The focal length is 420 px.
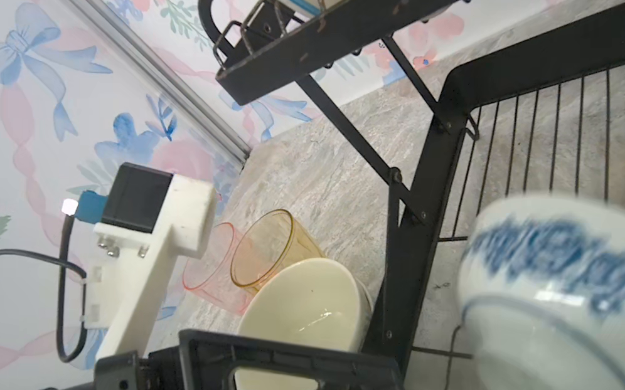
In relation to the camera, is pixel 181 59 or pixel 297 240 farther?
pixel 181 59

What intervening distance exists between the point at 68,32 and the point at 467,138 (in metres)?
0.649

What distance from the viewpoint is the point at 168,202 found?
191 millimetres

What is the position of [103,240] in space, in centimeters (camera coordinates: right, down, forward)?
(-9.3, 1.9, 18.6)

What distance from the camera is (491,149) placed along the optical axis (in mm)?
409

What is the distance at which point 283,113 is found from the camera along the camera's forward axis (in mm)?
780

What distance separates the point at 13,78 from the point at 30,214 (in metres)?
0.194

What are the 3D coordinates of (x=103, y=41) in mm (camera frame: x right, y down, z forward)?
(-366, -252, 734)

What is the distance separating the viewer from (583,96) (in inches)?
14.66

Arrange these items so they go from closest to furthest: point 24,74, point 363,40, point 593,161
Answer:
1. point 363,40
2. point 593,161
3. point 24,74

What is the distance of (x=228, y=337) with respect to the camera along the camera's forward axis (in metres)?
0.137

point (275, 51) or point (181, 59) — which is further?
point (181, 59)

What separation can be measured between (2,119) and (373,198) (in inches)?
21.03

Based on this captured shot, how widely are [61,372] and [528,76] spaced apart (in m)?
0.672

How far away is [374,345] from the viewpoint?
0.284 metres

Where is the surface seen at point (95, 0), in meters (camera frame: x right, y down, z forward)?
(-0.367, -0.309, 0.709)

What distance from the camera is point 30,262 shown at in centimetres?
58.8

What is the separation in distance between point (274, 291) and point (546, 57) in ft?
0.972

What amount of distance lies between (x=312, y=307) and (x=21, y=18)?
2.066 feet

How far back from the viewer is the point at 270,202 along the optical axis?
651mm

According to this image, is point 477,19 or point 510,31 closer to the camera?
point 510,31

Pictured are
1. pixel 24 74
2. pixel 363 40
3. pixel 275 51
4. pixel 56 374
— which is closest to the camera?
pixel 363 40

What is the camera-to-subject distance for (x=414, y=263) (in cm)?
32.9
